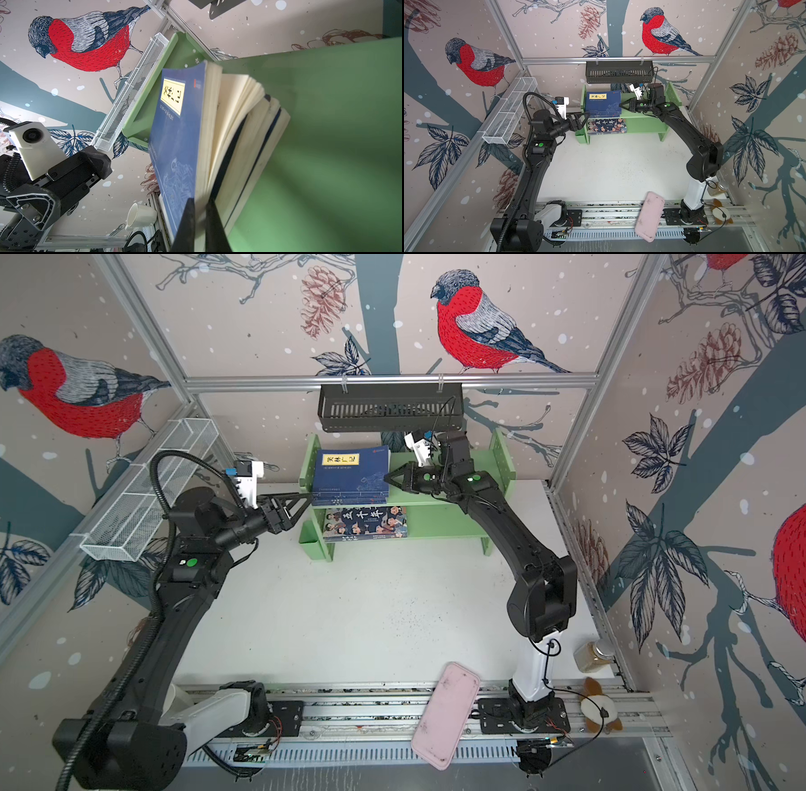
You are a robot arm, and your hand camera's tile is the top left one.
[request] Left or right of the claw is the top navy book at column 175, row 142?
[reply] left
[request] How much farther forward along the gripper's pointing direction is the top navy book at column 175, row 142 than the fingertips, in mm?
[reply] 55
